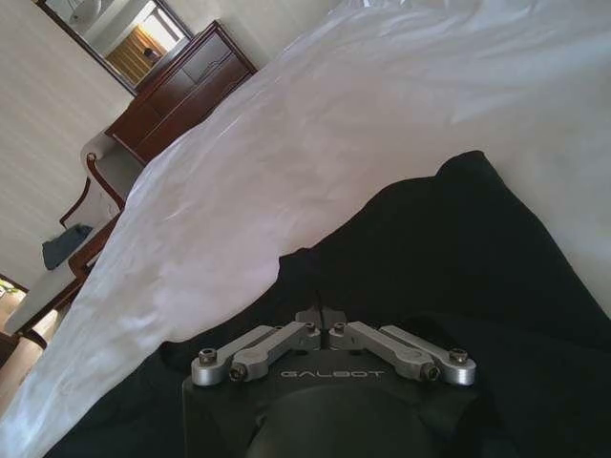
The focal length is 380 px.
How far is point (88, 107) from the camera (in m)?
3.088
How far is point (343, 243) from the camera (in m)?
0.320
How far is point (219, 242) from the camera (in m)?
0.483
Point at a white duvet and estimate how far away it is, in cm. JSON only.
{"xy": [397, 86], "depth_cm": 43.9}
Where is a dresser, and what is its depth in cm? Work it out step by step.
Position in the image: (185, 90)
Edge pixels: (121, 144), (236, 46)
Size in the image = √((236 − 121)² + (144 − 46)²) = 151 px
Real size ≈ 113.6 cm
Depth = focal length × real size ÷ size in the image = 380 × 113.6 ÷ 151 = 285.9 cm
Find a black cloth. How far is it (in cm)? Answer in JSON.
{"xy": [446, 260], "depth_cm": 23.1}
